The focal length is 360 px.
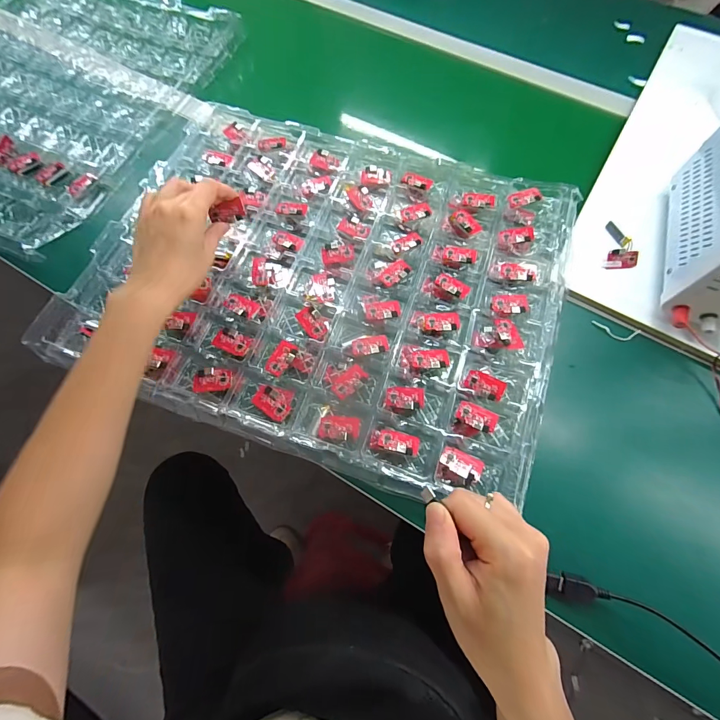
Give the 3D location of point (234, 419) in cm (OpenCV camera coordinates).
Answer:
(-11.5, 5.5, 33.5)

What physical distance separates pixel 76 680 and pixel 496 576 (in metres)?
1.32

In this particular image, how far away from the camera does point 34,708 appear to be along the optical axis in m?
0.18

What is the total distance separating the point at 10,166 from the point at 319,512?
0.87 m

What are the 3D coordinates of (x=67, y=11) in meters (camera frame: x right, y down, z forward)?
(-0.469, -0.559, 0.582)

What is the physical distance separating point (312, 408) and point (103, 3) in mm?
774

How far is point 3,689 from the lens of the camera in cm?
17.6

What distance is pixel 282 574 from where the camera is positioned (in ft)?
2.27

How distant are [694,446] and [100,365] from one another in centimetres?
55.7

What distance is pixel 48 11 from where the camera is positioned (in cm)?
57.9

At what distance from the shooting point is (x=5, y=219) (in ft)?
1.44

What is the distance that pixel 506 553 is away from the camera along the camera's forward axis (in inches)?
7.32

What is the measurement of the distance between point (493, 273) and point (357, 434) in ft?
0.75

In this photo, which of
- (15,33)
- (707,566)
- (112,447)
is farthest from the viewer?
(15,33)

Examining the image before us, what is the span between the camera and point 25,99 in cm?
51.2

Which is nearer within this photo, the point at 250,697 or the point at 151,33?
the point at 250,697

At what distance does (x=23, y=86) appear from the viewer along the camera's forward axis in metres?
0.52

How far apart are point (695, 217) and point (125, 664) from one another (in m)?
1.56

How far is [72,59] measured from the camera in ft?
1.79

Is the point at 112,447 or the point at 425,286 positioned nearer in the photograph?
the point at 112,447

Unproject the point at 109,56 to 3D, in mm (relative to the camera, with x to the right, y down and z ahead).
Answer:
(-381, -462, 552)

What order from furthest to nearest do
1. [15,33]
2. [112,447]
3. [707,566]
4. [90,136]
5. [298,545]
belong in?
[298,545] > [15,33] > [90,136] > [707,566] > [112,447]

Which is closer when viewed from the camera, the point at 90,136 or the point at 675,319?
the point at 675,319
